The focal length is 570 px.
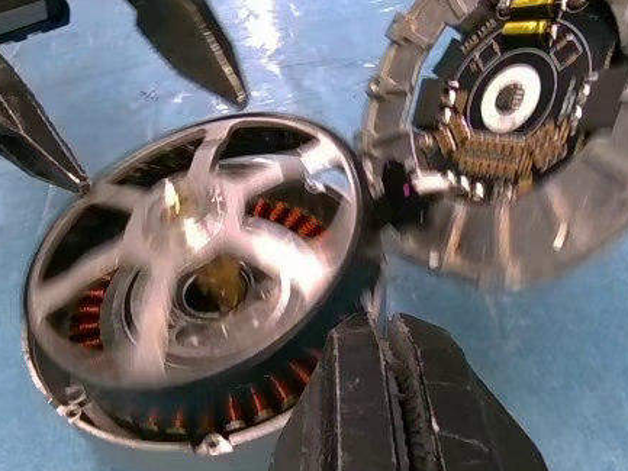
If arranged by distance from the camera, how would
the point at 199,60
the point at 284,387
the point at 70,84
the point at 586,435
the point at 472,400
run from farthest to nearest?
the point at 70,84 → the point at 199,60 → the point at 586,435 → the point at 284,387 → the point at 472,400

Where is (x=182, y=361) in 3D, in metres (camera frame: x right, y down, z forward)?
(-0.027, 0.026, 0.114)

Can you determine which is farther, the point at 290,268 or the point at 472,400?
the point at 290,268

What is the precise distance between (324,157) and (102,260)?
58 mm

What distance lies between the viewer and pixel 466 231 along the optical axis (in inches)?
5.10

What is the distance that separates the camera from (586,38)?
117 mm

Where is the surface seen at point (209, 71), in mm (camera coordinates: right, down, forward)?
(-30, -46, 166)

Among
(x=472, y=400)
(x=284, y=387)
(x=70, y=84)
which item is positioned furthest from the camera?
(x=70, y=84)

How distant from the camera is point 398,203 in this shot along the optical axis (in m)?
0.135

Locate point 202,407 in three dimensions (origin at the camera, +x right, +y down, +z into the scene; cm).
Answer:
(-2.3, 3.5, 11.4)

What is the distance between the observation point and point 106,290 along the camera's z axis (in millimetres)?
133

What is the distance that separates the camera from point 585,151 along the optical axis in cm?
11.2

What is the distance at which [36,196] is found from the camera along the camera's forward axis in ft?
0.805

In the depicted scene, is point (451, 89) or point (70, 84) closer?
point (451, 89)

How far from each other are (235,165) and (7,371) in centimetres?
10.9

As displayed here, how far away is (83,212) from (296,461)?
100 mm

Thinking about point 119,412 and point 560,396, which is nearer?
point 119,412

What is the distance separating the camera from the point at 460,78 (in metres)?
0.140

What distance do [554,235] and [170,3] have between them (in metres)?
0.126

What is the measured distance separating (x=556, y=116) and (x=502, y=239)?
2.8cm

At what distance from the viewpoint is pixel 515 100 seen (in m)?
0.131

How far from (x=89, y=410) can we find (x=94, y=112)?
198 mm

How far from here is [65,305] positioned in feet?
0.431
